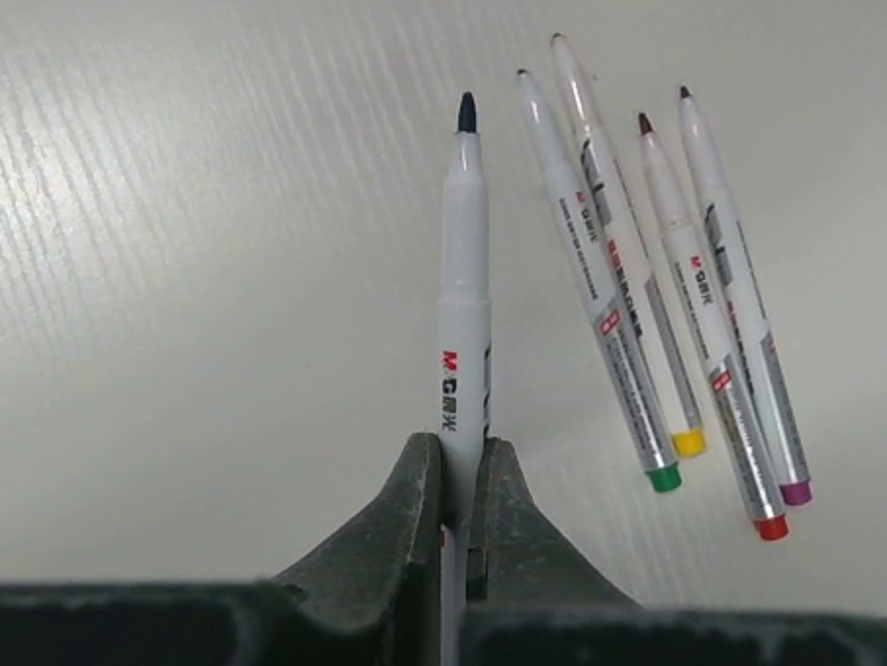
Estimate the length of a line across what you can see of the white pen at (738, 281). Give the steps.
True size ≈ 13.4 cm
Edges: (683, 86), (802, 505)
Size in the image = √((802 - 683)² + (505 - 86)²) = 436 px
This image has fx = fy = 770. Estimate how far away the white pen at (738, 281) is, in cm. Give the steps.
Distance from the camera = focal length · true size / size in the image = 770 · 13.4 / 436 = 23.7 cm
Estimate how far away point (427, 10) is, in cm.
21.9
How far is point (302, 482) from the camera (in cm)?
21.3
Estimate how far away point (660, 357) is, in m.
0.23
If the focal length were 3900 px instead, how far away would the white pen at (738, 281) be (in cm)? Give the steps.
Distance from the camera = focal length · true size / size in the image = 3900 · 13.4 / 436 = 119.9 cm
